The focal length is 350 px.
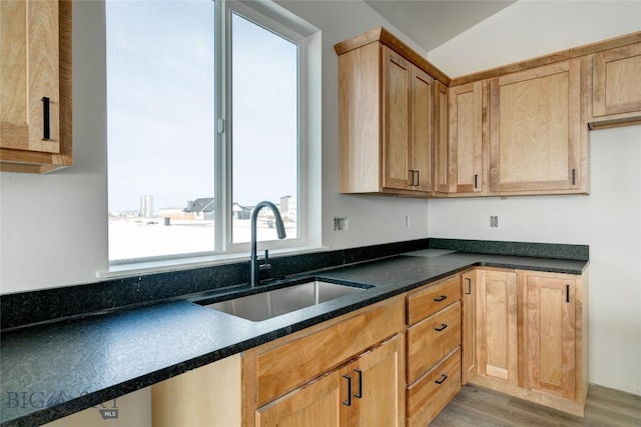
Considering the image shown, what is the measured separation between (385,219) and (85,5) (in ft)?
7.33

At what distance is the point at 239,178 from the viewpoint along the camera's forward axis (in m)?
1.97

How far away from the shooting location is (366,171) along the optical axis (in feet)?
7.40

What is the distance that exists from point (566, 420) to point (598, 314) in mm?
893

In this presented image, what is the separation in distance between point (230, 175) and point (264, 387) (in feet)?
3.72

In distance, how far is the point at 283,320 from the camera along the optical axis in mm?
1203

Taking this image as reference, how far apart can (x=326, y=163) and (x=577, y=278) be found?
5.67 feet

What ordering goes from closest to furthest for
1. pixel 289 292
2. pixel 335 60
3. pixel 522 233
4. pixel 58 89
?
pixel 58 89
pixel 289 292
pixel 335 60
pixel 522 233

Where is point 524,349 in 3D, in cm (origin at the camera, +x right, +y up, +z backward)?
(137, -91, -237)

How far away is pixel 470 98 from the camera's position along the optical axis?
292cm

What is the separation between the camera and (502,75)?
2746mm

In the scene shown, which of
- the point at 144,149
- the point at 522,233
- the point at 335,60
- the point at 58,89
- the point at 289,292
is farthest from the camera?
the point at 522,233

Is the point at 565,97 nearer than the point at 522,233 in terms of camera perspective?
Yes

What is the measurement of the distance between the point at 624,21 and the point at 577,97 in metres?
0.71

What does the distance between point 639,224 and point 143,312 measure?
3.13m

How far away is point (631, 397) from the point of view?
245 centimetres

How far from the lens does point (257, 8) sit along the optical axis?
202 centimetres

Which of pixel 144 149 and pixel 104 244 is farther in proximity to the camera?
pixel 144 149

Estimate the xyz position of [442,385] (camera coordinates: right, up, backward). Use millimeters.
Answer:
(752, -1065, -2186)

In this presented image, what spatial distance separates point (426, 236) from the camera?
3467 mm

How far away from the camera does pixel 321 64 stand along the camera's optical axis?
228cm

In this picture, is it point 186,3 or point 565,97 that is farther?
point 565,97

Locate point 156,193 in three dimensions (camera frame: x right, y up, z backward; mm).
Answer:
(-763, 93, -1647)
